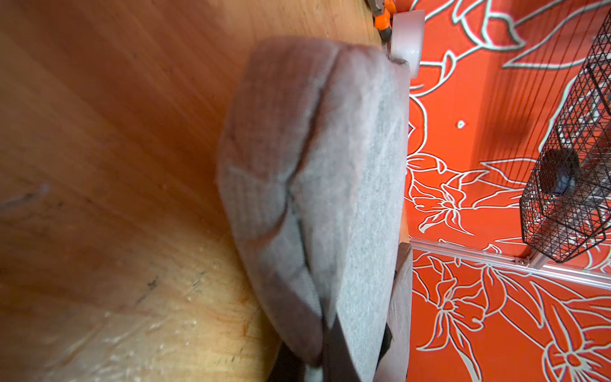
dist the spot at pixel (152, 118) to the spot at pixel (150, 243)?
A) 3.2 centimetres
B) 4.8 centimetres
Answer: B
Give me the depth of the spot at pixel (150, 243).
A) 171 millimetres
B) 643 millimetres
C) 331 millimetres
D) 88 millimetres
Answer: D
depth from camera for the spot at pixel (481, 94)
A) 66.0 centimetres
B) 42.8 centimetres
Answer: B
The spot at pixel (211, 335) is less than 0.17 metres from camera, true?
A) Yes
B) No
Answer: A
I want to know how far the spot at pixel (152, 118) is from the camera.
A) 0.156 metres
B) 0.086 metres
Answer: B
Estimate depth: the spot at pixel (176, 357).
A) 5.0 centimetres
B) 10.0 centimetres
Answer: B
